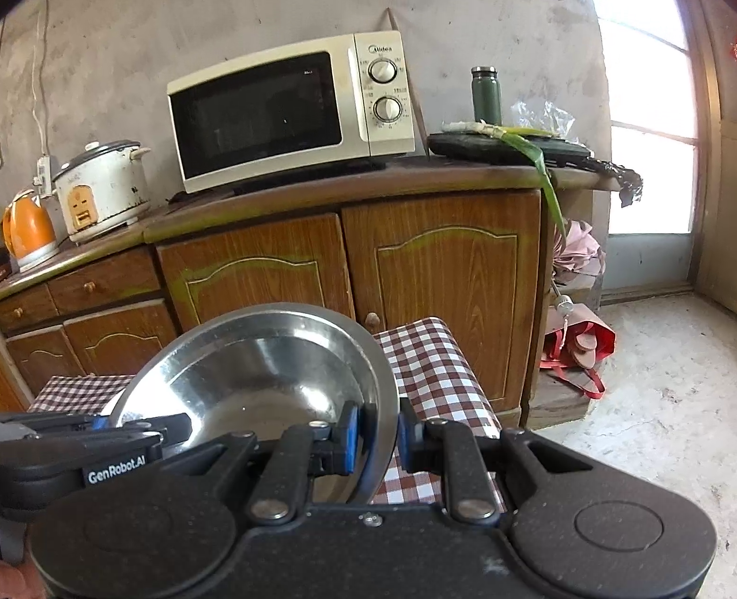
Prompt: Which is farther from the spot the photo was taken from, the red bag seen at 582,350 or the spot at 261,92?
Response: red bag seen at 582,350

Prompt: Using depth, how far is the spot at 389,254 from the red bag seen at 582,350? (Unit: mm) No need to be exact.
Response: 681

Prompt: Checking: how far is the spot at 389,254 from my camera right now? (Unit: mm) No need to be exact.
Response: 616

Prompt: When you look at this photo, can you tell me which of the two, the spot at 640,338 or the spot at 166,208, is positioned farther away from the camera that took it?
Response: spot at 640,338

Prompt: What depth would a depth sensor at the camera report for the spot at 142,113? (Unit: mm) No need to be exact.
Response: 870

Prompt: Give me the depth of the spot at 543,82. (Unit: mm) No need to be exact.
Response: 885

